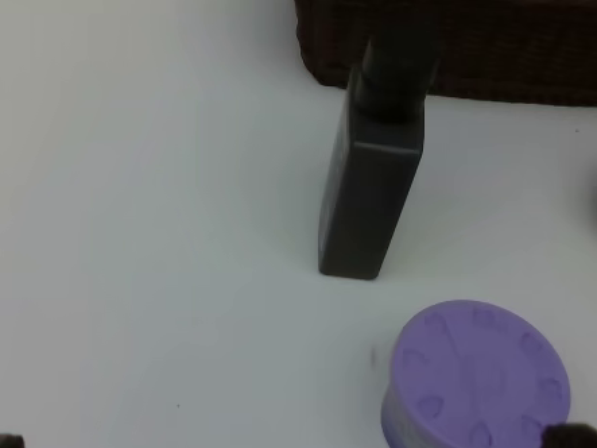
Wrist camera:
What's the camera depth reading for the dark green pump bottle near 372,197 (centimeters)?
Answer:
38.3 centimetres.
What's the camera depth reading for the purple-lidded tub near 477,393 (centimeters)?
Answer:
34.8 centimetres.
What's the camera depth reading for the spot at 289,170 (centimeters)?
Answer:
48.9 centimetres.
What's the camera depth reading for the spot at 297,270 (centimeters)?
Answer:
44.3 centimetres.
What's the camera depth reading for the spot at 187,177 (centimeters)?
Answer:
47.7 centimetres.
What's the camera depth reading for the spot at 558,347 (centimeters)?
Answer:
43.2 centimetres.
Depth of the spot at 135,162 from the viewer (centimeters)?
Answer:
47.9 centimetres.
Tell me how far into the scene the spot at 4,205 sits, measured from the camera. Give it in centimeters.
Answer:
44.8 centimetres.
